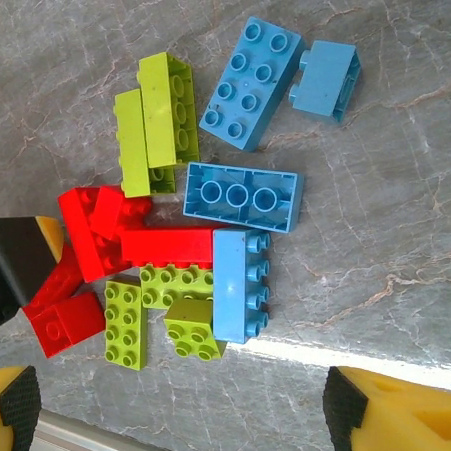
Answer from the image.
Operator: If the camera were pointing due south, would the lime green brick at [165, 77] be east or west of the small blue brick at [331, 67]?
Robot: east
Operator: Swiping on a touchscreen showing this image from the lime green brick at [165, 77] straight over to the small blue brick at [331, 67], would the swipe go left or right?
Robot: right
